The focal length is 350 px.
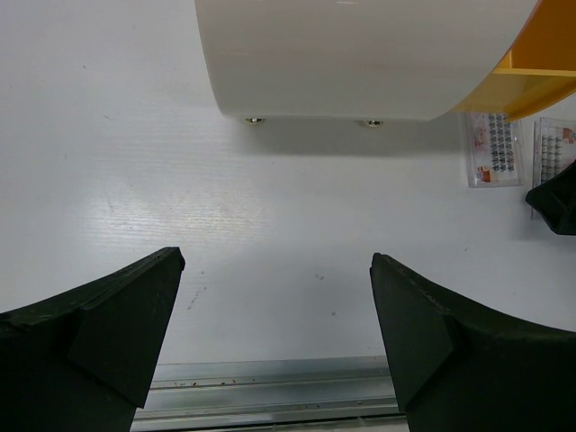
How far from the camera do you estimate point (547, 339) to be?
53 millimetres

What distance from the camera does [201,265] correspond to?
1.160 ft

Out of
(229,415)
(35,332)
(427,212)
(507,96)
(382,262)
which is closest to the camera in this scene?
(35,332)

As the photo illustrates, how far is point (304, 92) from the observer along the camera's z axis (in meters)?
0.221

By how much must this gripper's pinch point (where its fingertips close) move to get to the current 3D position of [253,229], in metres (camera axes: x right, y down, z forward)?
(-0.029, -0.006, 0.211)

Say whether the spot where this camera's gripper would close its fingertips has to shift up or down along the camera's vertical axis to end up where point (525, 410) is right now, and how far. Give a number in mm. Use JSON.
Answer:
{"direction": "down", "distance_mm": 17}

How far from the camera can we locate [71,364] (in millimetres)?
73

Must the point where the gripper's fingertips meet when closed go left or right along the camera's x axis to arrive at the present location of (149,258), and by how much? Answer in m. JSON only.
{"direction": "left", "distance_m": 0.043}

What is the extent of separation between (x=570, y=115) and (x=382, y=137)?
229 millimetres

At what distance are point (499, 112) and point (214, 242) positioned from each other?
0.276 m

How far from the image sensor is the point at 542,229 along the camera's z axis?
392 millimetres

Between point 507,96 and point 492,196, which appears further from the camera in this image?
point 492,196

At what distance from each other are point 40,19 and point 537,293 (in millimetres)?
600

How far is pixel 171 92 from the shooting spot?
0.362m

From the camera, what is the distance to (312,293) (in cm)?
36.3

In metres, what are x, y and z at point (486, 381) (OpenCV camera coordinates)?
(0.038, 0.031, 0.067)

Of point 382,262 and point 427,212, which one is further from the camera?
point 427,212

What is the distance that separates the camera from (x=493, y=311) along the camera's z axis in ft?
0.284

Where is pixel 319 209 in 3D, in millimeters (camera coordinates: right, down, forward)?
(32, -11, 369)

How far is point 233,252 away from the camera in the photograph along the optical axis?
357mm

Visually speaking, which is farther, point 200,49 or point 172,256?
point 200,49

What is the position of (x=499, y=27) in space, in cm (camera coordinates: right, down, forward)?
(10.6, -9.7, 17.6)

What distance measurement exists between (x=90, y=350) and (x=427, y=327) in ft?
0.273

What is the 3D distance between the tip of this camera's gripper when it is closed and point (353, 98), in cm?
13.3

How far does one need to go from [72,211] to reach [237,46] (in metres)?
0.260

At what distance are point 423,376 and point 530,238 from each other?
0.377m

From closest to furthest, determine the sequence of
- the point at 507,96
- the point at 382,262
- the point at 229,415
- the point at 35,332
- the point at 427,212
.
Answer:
the point at 35,332 < the point at 382,262 < the point at 507,96 < the point at 229,415 < the point at 427,212
